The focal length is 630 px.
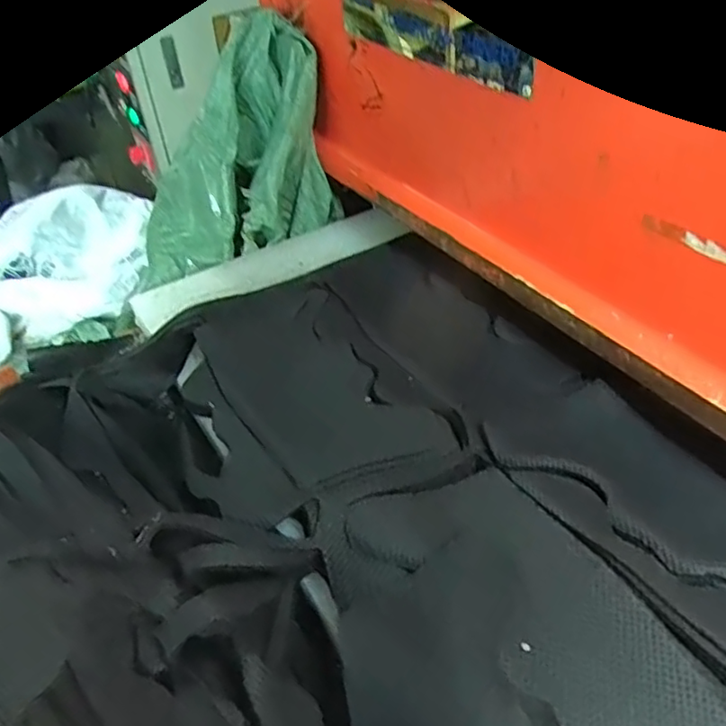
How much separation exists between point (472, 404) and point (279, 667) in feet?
0.804

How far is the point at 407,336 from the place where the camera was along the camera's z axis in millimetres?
606

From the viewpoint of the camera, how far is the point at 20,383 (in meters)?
0.632

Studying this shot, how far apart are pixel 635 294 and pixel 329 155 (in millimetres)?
446

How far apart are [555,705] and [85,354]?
20.20 inches

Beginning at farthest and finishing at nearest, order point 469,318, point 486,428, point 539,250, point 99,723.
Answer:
point 469,318
point 539,250
point 486,428
point 99,723

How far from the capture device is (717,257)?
0.414 m

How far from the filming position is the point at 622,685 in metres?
0.362

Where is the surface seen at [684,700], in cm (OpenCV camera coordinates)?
(18.0, 19.0, 35.3)

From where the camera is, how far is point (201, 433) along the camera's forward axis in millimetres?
540

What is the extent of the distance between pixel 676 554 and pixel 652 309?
0.179m

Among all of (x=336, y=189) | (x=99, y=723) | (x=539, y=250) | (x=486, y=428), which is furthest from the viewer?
(x=336, y=189)

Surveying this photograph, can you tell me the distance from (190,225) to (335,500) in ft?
1.654

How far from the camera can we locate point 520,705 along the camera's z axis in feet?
1.172

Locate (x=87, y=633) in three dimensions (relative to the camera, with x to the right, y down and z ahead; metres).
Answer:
(-0.171, 0.168, 0.392)

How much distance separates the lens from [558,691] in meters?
0.361

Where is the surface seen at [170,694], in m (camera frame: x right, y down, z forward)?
(-0.121, 0.209, 0.397)

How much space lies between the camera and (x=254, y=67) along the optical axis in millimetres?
730

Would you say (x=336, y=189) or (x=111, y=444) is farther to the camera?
(x=336, y=189)

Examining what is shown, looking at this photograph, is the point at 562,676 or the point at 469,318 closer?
the point at 562,676

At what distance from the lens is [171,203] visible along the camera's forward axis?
0.803 metres

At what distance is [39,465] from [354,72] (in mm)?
502

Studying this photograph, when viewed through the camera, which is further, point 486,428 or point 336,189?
point 336,189
